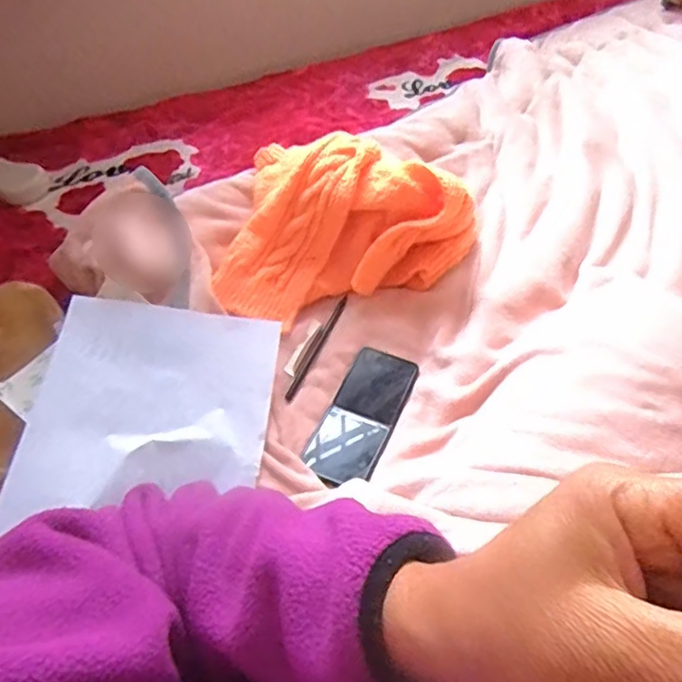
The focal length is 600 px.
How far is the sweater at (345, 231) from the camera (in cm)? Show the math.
Edge pixels: (231, 241), (476, 241)
Actual size ≈ 29.6 cm
Size in the image = 476 − 231 = 245 px
Depth = focal length × actual size ÷ size in the image = 600 × 29.6 ÷ 245 = 72.5 cm
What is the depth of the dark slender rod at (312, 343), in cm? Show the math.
Edge pixels: (343, 295), (284, 399)
Actual size ≈ 13.7 cm
Size in the image = √((343 − 284)² + (399 − 295)²) = 120 px
Depth = focal length × actual size ÷ size in the image = 600 × 13.7 ÷ 120 = 68.5 cm
